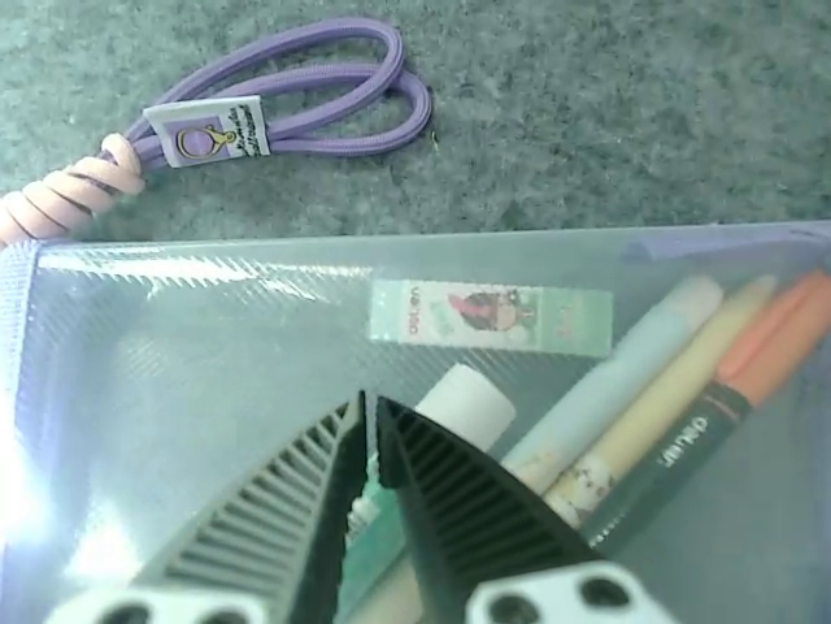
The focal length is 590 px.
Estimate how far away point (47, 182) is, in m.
0.154
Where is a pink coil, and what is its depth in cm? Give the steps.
Location: (65, 195)
Edges: (52, 172), (84, 227)
Size in pixels = sqrt((84 - 52)^2 + (227 - 172)^2) = 64 px
True size: about 1.6 cm
Distance = focal length * true size / size in pixels = 590 * 1.6 / 64 = 14.8 cm
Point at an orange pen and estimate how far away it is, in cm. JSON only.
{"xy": [766, 343], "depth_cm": 14.4}
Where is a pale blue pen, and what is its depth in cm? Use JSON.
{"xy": [623, 377], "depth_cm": 14.5}
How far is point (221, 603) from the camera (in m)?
0.072
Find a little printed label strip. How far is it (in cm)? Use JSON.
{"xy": [490, 316], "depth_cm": 16.0}
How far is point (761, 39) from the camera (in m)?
0.189
